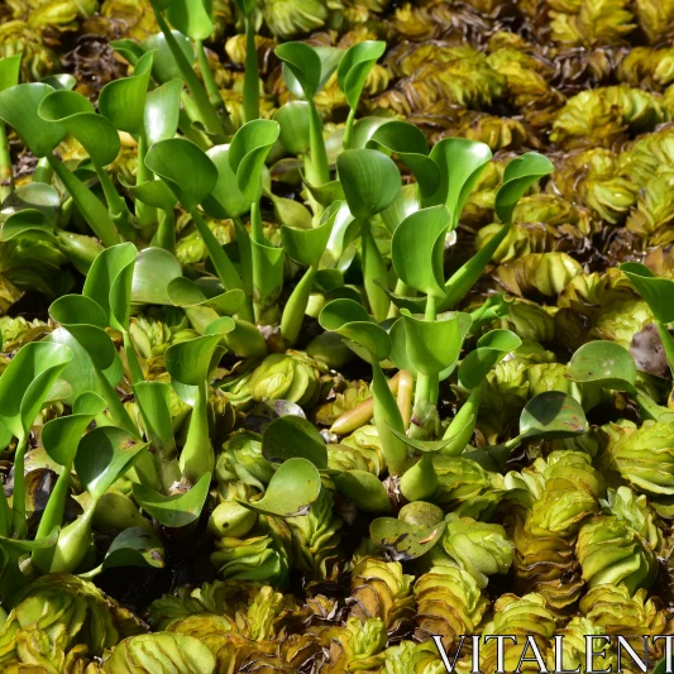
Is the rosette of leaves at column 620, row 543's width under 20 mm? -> No
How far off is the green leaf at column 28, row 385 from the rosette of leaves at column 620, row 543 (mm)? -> ~316 mm
